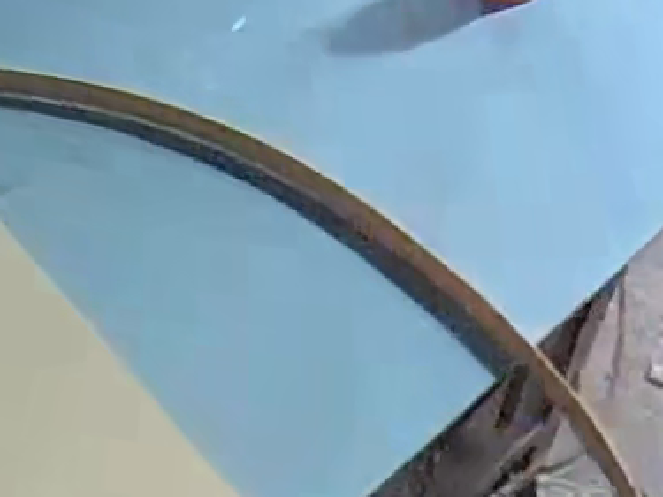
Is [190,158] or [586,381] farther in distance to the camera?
[586,381]

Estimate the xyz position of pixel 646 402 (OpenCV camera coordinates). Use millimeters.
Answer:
(458, 223, 1508)

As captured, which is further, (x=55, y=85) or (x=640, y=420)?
(x=640, y=420)

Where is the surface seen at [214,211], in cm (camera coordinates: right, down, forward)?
(-7.2, -2.3, 62.8)

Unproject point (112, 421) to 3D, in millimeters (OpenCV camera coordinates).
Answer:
(-145, 114, 681)

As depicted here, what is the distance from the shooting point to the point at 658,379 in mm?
1527

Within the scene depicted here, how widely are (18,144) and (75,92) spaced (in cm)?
5.0

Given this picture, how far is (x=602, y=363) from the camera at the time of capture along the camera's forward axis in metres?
1.541

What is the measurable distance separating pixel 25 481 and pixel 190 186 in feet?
0.753

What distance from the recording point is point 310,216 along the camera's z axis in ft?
2.095

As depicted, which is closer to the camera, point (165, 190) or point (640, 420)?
point (165, 190)

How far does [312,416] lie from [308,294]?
0.245 ft

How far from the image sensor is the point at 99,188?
648mm

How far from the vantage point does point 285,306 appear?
62.4cm

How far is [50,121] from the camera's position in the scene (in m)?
0.663

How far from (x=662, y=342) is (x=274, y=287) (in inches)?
42.88

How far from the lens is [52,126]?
26.01 inches

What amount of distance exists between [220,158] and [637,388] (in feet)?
3.408

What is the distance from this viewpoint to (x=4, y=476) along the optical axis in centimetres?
68.3

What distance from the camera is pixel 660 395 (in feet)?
4.970

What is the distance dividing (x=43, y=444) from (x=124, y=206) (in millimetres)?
173
